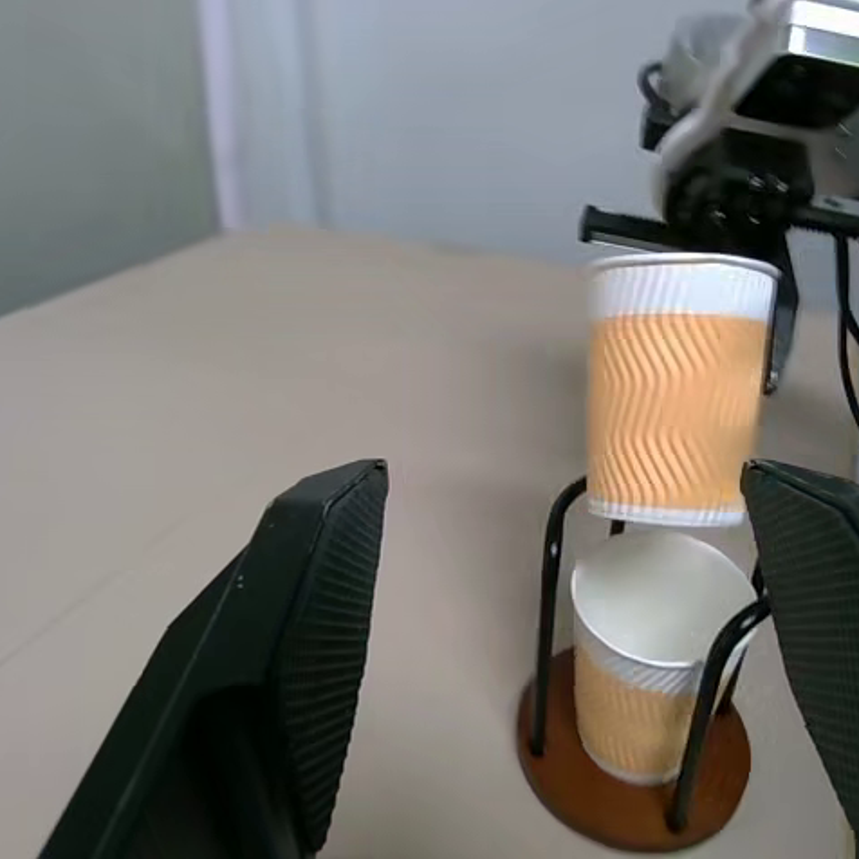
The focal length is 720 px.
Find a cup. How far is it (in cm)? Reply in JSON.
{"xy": [679, 318], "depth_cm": 22.9}
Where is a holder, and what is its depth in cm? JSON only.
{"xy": [610, 812], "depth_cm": 28.4}
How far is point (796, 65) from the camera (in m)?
0.240
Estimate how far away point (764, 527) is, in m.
0.099
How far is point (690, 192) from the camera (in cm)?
30.9
